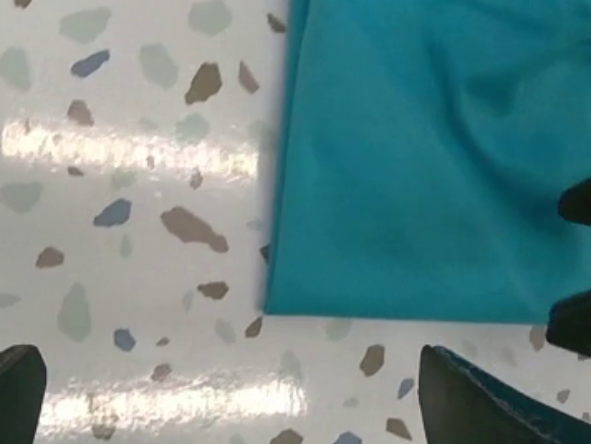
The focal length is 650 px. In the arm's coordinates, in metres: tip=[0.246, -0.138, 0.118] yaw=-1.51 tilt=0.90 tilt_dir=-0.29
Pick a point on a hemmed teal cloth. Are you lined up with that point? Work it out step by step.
Hemmed teal cloth: pixel (472, 60)
Where the gripper would land if lowered vertically: (122, 310)
Error right in the image ≈ 0.166 m
Error up in the image ≈ 0.115 m
Image right, in the arm's axes = (cos(yaw), sin(yaw)) = (cos(-1.51), sin(-1.51)) = (0.061, -0.998)
Image up, in the arm's axes = (-sin(yaw), cos(yaw)) = (0.998, 0.061)
Move = error right × image right + error up × image up = 0.166 × (0.061, -0.998) + 0.115 × (0.998, 0.061) = (0.125, -0.159) m
Target = tip + move = (0.246, -0.138) + (0.125, -0.159) = (0.371, -0.297) m
Length of the move = √(0.125² + (-0.159)²) = 0.202 m
Lined up (within 0.02 m)? 0.202 ≥ 0.02, so no
